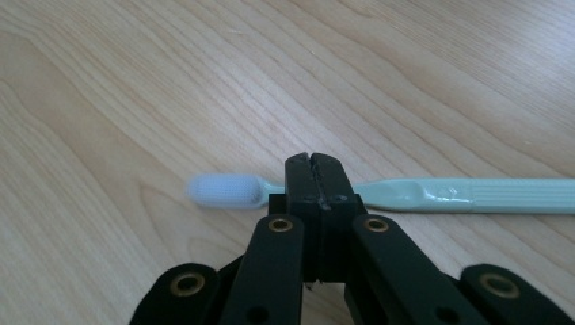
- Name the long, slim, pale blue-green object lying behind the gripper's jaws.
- A toothbrush
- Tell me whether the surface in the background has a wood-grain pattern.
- Yes, it does
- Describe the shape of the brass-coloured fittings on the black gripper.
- They are round and ring-shaped.
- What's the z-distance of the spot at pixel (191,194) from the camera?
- Roughly 11.4 centimetres.
